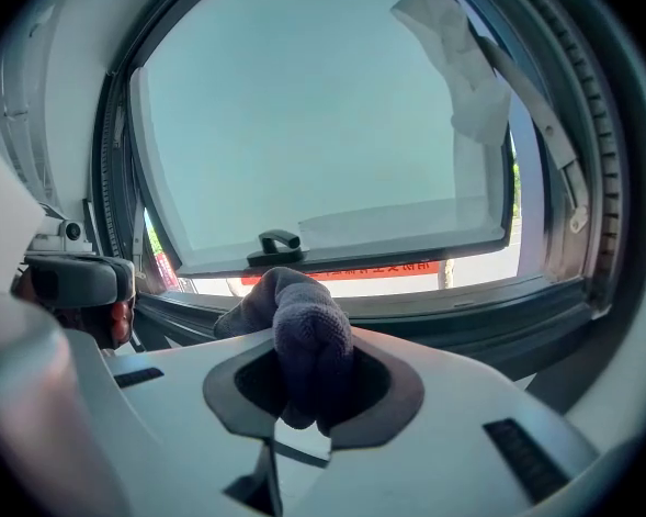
Which sits further from the lens, the spot at pixel (350,339) or the spot at pixel (218,205)? the spot at pixel (218,205)
Give a pixel on any cloth, and its distance along the optical axis in millimeters. (301,322), 72 mm
